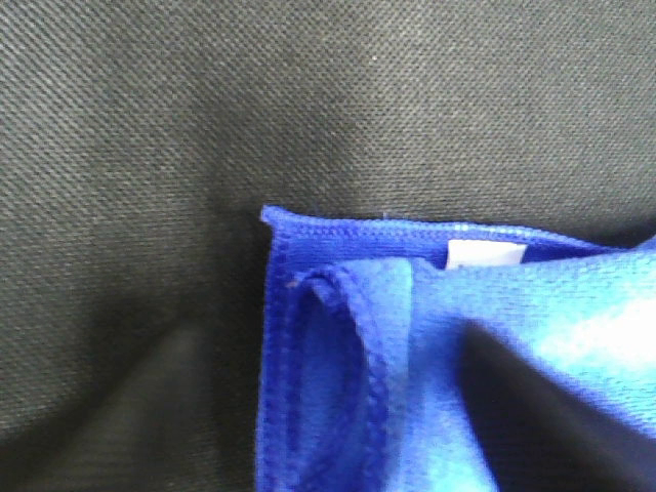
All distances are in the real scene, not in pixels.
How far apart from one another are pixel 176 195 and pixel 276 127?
0.034 m

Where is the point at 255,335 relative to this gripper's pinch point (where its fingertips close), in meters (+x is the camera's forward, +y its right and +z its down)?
(0.025, -0.020, 0.001)

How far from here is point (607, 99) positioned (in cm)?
17.3

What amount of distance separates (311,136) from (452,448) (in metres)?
0.090

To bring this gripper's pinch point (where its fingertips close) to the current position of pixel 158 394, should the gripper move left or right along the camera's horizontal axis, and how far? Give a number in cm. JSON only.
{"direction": "left", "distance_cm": 3.2}

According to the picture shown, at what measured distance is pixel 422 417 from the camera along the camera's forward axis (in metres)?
0.112

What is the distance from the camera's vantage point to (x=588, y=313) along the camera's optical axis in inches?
5.02

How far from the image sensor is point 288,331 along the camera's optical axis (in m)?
0.125

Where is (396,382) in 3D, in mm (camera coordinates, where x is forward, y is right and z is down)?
(110, 15, 35)

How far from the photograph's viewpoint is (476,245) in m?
0.157

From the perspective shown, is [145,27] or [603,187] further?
[603,187]

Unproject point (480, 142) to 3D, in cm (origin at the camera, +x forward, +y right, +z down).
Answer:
(16.2, 4.9, -2.6)

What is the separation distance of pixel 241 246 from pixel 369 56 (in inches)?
2.70

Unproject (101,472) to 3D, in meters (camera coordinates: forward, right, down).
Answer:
(0.075, -0.033, 0.037)

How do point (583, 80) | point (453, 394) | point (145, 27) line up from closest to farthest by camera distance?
point (453, 394), point (145, 27), point (583, 80)

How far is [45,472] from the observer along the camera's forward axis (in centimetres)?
6.2

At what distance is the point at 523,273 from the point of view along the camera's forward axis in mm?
129

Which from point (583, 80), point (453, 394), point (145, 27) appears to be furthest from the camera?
point (583, 80)

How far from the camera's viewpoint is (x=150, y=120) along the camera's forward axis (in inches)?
5.47

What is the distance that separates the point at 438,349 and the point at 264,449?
0.161 ft

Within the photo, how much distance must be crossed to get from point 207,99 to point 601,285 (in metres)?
0.115

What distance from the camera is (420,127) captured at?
0.157m

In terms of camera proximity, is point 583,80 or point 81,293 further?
point 583,80

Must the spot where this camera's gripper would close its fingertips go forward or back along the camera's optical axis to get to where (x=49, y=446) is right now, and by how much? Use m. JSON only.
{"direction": "back", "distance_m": 0.052}

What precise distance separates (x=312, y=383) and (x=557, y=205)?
0.336ft

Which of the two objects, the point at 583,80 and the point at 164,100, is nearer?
the point at 164,100

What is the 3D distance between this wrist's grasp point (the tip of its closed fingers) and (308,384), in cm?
0.9
